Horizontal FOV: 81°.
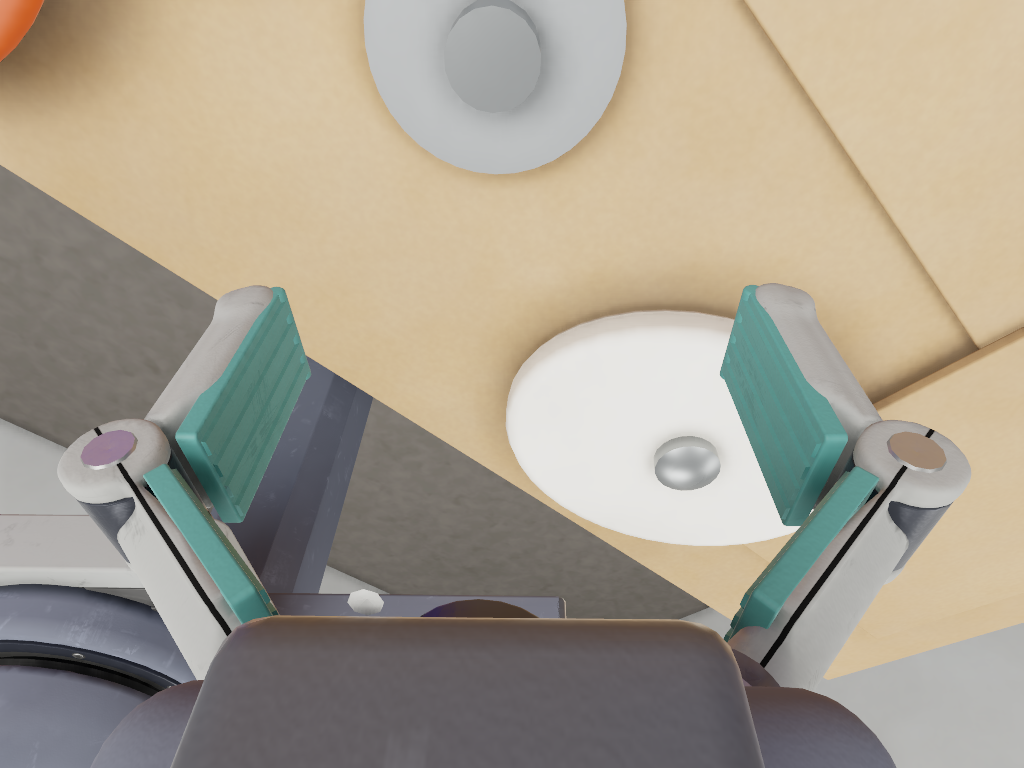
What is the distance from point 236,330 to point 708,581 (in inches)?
23.62

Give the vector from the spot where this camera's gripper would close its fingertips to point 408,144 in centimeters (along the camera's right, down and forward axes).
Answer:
(-5.6, -11.6, 18.8)

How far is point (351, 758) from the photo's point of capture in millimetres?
31

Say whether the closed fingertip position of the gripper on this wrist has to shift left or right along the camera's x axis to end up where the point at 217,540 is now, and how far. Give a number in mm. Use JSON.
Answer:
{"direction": "left", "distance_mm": 40}

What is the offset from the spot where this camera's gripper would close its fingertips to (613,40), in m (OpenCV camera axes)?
(0.046, -0.143, 0.137)

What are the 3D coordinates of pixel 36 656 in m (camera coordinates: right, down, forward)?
(-0.209, 0.120, 0.265)

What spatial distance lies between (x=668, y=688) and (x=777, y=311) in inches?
3.91

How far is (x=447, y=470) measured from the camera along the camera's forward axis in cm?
175.4

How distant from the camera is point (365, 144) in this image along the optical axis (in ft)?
1.066

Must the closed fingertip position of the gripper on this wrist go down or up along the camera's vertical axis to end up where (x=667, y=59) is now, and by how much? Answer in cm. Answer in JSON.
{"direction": "up", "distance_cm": 14.6}

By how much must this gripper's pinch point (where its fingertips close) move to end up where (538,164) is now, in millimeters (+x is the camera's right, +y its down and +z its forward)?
(14, -102, 178)

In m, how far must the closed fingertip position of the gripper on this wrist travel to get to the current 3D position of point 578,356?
0.244

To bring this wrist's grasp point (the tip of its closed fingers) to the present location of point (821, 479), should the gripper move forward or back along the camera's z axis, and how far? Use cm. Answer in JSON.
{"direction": "back", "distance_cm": 3.6}

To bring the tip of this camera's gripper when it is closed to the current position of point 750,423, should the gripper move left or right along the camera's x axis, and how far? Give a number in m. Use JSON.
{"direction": "right", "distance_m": 0.048}

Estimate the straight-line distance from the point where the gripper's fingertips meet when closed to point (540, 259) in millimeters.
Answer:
243

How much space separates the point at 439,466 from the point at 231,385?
166.0 centimetres

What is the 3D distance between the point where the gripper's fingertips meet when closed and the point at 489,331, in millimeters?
273

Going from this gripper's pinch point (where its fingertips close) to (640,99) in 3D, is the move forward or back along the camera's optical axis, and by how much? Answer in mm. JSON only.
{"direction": "forward", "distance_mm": 171}

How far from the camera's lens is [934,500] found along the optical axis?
85 mm

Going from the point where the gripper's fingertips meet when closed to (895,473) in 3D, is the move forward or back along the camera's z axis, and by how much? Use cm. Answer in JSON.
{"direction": "back", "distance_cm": 4.9}
